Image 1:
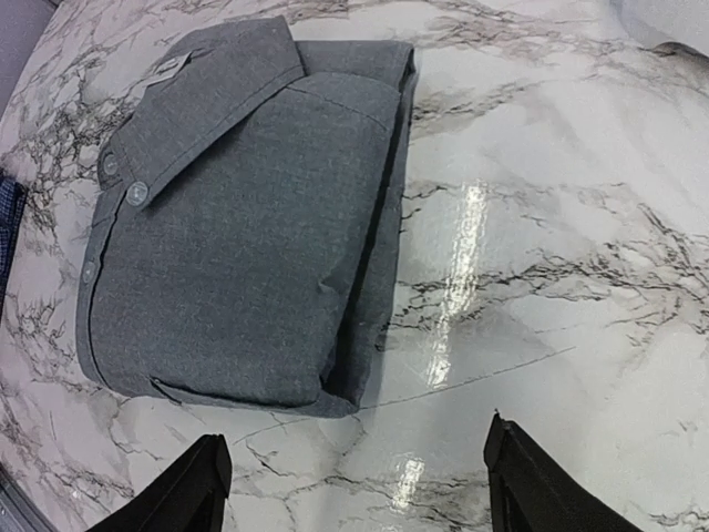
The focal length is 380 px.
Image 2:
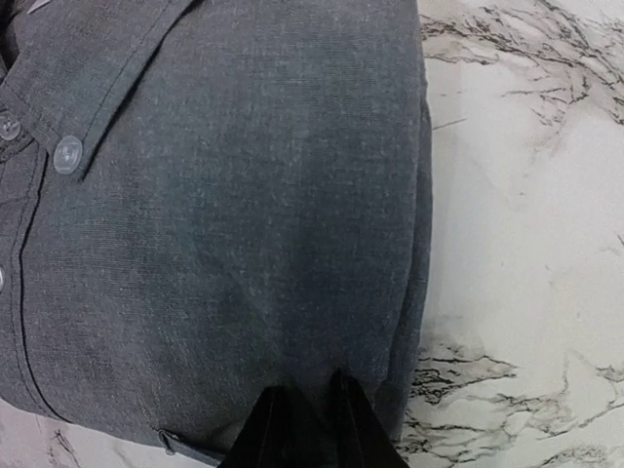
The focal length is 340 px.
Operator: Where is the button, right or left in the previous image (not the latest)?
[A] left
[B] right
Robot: A
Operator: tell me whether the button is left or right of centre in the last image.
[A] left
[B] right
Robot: A
